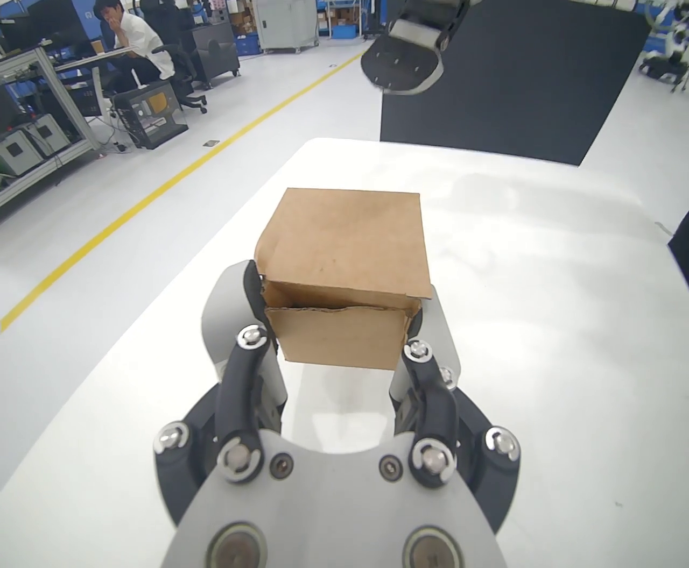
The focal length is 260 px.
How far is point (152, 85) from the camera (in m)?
2.158
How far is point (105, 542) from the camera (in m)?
0.162
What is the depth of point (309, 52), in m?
4.758
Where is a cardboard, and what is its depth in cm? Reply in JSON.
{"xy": [343, 265], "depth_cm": 11.4}
